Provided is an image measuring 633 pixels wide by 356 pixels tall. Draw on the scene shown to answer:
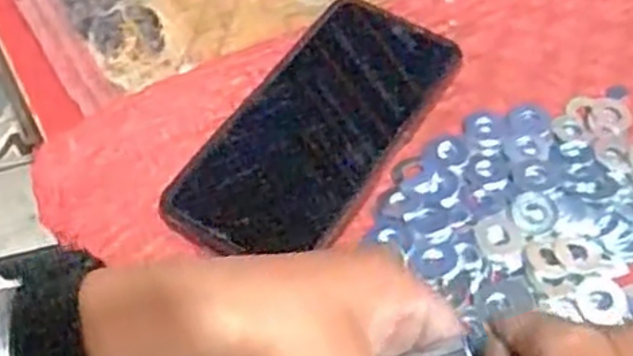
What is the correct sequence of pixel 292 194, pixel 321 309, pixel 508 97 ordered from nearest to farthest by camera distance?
pixel 321 309 → pixel 292 194 → pixel 508 97

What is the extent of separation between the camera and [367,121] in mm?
415

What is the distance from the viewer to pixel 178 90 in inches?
17.04

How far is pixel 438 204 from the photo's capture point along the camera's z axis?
39.5cm

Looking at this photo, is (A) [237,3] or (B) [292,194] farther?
(A) [237,3]

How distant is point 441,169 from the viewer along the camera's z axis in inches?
16.05

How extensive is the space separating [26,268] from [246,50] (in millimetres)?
225

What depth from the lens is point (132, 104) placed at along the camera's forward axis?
0.432 m

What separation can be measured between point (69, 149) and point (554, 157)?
9.54 inches

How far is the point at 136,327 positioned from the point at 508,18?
1.005ft

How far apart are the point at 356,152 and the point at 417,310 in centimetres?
13.3

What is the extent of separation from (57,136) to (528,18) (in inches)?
10.56

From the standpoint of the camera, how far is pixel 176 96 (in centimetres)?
43.1

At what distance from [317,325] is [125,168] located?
0.182 m

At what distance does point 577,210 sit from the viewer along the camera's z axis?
1.273 ft

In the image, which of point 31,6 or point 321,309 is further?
point 31,6

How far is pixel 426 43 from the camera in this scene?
0.447 metres

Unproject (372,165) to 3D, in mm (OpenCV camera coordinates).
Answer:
(27, -6, 405)

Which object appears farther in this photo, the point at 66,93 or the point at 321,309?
the point at 66,93

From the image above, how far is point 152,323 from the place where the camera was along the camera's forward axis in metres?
0.248

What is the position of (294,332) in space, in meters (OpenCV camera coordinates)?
(-0.007, 0.047, 0.258)

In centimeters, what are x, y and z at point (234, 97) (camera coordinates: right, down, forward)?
(-4.2, -4.2, 42.8)

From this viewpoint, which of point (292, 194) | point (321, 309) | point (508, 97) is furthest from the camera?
point (508, 97)
